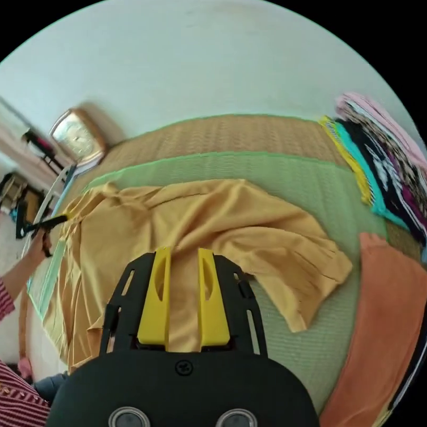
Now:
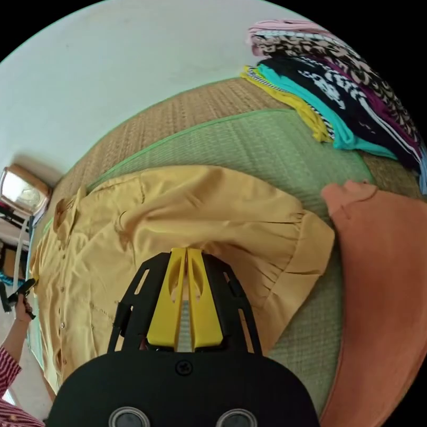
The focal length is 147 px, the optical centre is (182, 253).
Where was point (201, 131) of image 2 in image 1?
[290, 161]
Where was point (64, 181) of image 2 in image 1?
[128, 145]
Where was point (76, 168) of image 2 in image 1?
[147, 137]
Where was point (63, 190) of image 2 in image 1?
[126, 152]
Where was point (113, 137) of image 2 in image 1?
[200, 125]
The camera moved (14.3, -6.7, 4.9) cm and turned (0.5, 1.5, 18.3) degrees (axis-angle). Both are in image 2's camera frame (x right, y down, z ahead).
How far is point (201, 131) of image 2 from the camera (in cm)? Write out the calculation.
In image 1: (290, 161)
Lens distortion: too large to triangulate
Depth ~ 22.6 cm
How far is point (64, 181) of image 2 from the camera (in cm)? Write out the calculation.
In image 1: (128, 145)
Lens distortion: too large to triangulate
Depth ~ 52.7 cm
